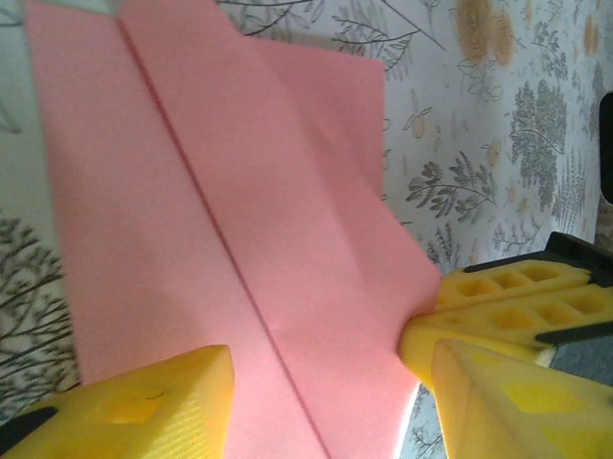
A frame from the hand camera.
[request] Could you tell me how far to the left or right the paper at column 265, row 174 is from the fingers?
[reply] left: 18 mm
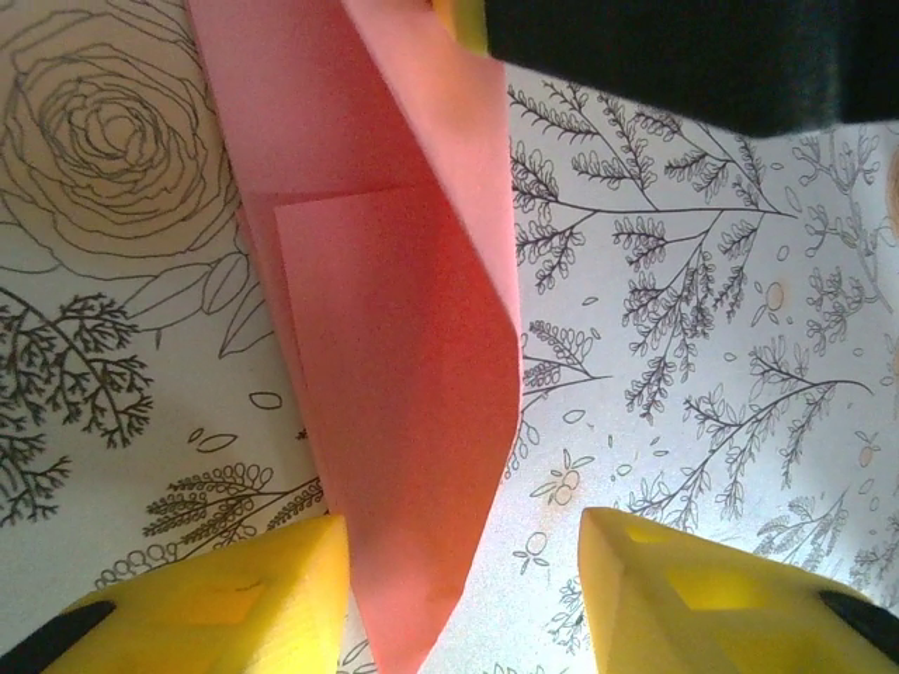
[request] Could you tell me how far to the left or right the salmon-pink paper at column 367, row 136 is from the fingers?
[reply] left: 17 mm
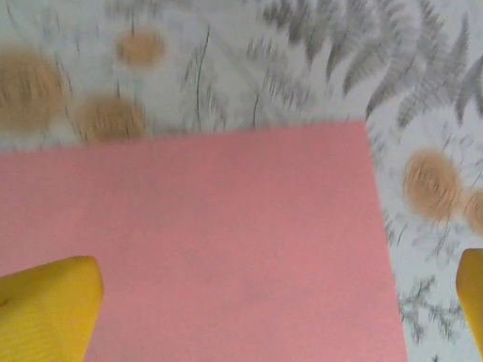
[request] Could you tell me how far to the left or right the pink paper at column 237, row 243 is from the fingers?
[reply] left: 18 mm
